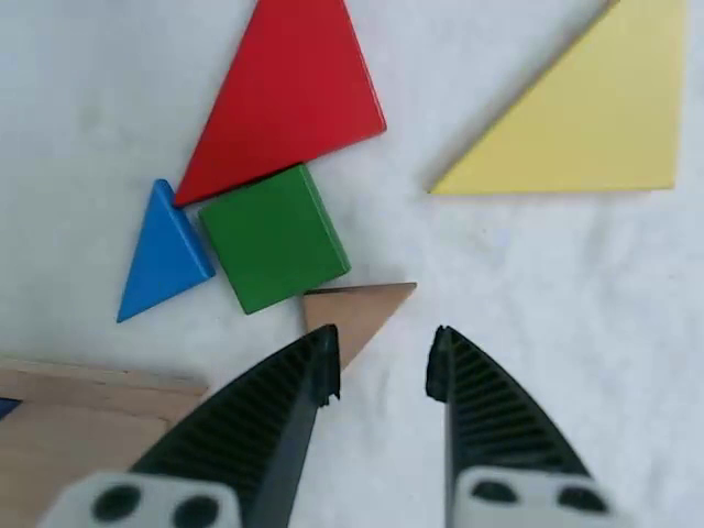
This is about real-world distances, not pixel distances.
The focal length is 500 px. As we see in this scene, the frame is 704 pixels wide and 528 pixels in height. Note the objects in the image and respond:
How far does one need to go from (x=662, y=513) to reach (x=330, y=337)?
0.140 metres

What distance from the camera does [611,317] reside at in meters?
0.158

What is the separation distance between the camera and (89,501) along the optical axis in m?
0.071

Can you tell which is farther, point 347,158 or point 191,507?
point 347,158

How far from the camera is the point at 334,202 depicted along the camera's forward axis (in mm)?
158

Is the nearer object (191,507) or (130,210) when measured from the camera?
(191,507)

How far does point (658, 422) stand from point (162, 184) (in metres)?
0.177

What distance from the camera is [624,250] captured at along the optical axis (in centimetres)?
15.4

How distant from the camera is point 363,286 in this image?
0.522ft

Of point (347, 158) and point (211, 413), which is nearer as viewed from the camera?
point (211, 413)

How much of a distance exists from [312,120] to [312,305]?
56 millimetres

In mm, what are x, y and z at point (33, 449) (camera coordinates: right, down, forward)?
(-112, 69, 179)

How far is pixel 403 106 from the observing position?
5.95 inches

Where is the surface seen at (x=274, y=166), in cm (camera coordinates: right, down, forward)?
(-2.2, -2.7, 15.1)

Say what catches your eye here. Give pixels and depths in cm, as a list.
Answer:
- red triangle (287, 92): 14.6 cm
- yellow triangle (594, 122): 14.0 cm
- green square (276, 235): 15.3 cm
- small blue triangle (163, 251): 15.5 cm
- tan triangle (350, 314): 15.6 cm

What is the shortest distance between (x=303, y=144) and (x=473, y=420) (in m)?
0.093

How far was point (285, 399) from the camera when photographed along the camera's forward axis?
99 millimetres

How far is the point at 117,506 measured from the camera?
0.233 feet
